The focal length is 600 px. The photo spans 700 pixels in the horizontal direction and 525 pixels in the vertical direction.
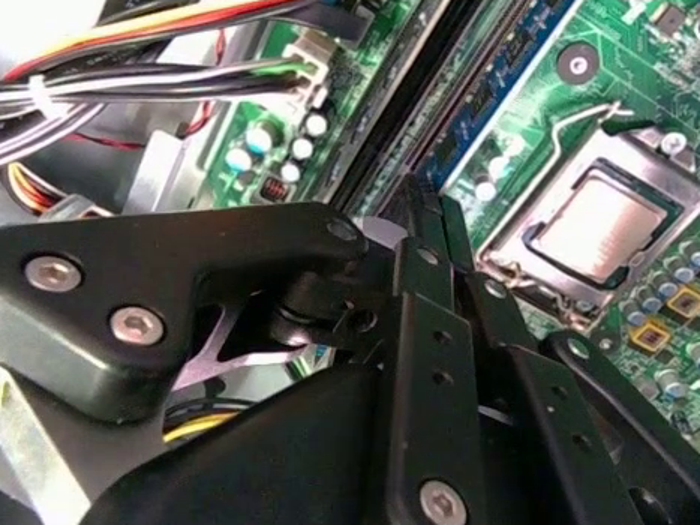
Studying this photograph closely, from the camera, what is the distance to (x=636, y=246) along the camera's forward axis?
189 mm

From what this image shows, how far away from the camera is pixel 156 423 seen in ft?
0.259

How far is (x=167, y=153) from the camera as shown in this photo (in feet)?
0.657

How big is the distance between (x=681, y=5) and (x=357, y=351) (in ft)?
0.424

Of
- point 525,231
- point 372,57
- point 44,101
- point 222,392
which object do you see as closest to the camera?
point 44,101

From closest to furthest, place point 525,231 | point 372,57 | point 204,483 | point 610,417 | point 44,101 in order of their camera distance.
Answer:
point 204,483 → point 610,417 → point 44,101 → point 372,57 → point 525,231

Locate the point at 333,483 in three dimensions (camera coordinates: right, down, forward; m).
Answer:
(-0.002, 0.026, 0.071)

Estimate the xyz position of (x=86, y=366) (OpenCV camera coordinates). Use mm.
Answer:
(-31, 12, 72)

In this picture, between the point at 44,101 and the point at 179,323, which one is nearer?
the point at 179,323

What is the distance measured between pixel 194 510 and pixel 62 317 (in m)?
0.029

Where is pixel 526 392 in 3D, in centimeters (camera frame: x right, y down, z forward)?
(2.8, 2.1, 9.4)

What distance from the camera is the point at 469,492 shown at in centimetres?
6.9

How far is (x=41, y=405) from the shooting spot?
7.4cm

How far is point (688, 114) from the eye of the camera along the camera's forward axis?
169 mm

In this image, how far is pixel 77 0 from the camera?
7.40 inches

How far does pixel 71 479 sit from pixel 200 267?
3.4cm

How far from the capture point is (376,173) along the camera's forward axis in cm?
18.7

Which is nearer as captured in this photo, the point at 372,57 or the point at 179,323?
the point at 179,323

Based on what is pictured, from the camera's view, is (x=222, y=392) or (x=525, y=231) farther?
(x=222, y=392)

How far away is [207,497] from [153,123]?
16.7cm

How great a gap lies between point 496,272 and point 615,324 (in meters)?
0.051

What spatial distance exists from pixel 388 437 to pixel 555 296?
14.7cm

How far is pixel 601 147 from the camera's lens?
0.173 meters
